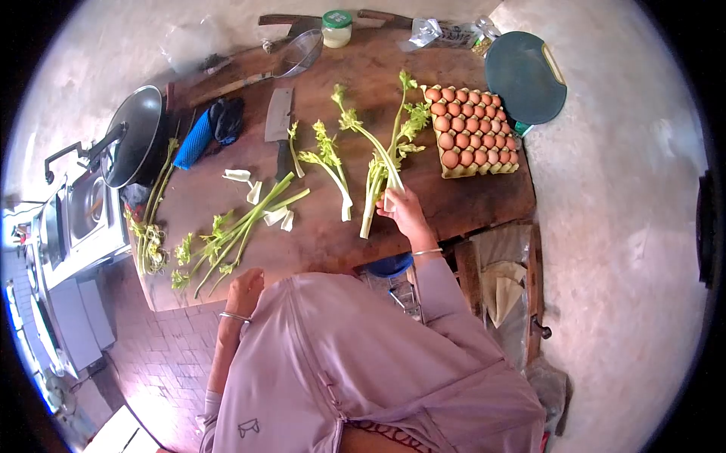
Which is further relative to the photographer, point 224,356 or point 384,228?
point 384,228

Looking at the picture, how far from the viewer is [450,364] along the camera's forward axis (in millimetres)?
198

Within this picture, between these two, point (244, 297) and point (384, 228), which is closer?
point (244, 297)

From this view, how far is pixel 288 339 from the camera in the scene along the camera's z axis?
0.262 meters

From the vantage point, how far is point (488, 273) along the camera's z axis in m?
0.664

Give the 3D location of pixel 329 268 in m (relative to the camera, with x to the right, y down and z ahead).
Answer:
(-0.077, 0.097, 0.576)

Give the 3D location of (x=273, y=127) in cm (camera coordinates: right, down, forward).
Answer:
(-22.7, -26.7, 53.8)

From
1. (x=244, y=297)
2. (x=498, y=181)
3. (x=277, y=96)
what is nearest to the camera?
(x=244, y=297)

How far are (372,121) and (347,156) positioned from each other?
0.394 feet

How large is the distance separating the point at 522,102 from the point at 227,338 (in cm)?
102.3

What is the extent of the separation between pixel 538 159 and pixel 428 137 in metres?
0.444

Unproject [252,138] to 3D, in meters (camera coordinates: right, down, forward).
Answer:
(-0.285, -0.242, 0.534)

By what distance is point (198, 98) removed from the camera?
48.8cm

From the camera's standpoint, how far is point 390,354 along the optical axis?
21.9cm

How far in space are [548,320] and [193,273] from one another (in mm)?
1328

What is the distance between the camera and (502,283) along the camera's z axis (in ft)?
2.215

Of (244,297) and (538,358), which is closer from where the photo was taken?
(244,297)

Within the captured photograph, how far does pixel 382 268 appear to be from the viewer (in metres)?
1.142

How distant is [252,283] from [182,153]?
0.407 meters

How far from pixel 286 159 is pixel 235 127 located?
0.172 meters

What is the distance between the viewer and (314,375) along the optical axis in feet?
0.683

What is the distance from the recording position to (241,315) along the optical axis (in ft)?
1.132

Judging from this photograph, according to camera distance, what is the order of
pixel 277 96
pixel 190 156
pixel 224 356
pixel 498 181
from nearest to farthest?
pixel 224 356 → pixel 190 156 → pixel 277 96 → pixel 498 181
